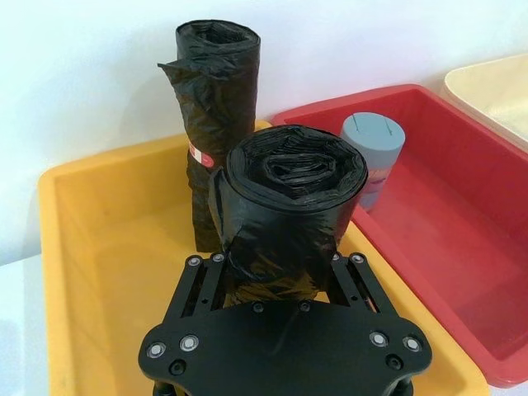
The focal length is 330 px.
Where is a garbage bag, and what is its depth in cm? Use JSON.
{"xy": [213, 74], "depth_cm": 16.4}
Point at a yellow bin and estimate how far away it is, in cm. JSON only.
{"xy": [118, 242], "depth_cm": 26.7}
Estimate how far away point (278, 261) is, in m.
0.123
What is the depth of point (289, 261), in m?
0.123
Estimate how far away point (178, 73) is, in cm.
16.7
